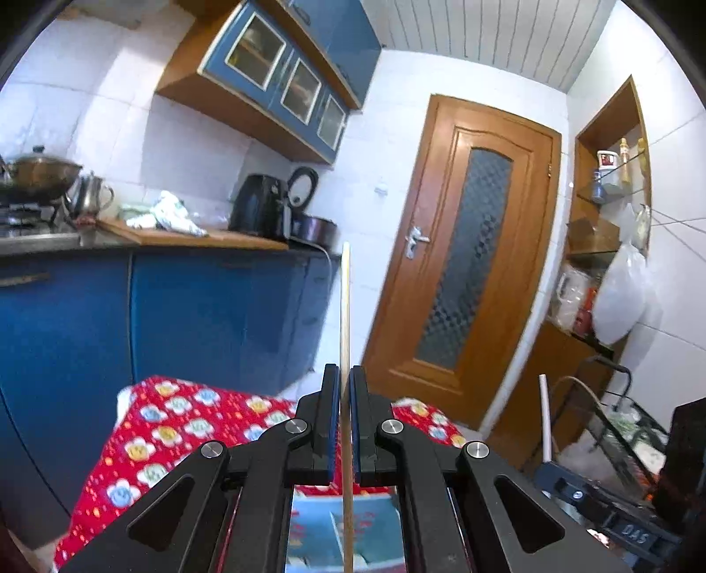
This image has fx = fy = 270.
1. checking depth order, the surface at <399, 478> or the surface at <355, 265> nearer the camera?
The surface at <399, 478>
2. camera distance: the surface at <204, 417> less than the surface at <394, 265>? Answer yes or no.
Yes
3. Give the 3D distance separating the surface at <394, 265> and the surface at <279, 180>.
75.4 centimetres
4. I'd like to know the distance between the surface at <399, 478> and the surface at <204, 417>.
37.5 centimetres
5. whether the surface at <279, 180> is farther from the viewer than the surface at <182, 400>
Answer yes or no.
Yes
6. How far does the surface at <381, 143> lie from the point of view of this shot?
142.3 centimetres
